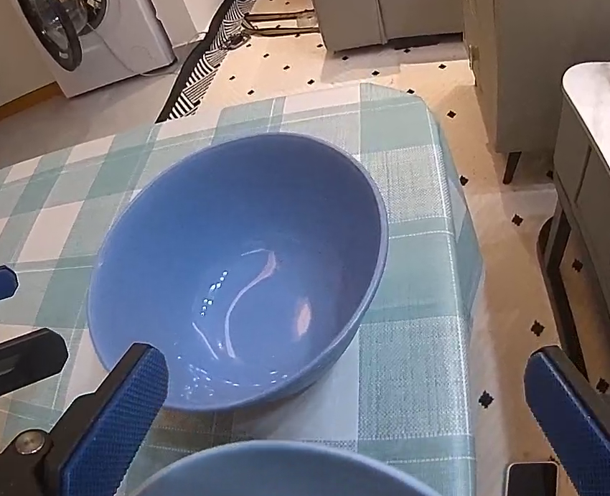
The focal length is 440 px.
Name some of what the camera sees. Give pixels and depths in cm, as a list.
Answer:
- washing machine [81, 11]: 153.8 cm
- dark bowl [239, 270]: 31.7 cm

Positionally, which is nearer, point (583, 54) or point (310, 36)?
point (583, 54)

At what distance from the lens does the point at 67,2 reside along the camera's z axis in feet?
4.842

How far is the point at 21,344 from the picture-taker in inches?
4.14

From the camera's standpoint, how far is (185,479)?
0.160 m

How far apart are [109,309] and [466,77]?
3.987ft

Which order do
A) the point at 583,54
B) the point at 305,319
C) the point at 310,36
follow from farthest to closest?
1. the point at 310,36
2. the point at 583,54
3. the point at 305,319

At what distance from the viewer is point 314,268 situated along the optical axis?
296 millimetres

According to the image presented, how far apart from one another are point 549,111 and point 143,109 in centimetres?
148.9

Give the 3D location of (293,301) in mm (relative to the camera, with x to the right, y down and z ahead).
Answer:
(-8, 36, 292)

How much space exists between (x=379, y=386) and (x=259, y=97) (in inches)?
48.72

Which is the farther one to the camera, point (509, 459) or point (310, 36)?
point (310, 36)

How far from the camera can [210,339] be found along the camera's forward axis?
0.287m

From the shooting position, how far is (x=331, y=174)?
0.895ft

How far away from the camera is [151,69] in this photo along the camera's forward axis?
1.821m

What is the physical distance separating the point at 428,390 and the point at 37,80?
8.559ft

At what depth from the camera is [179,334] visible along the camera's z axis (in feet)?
0.912

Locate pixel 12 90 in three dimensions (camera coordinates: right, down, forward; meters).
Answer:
(-1.801, -0.907, 2.087)
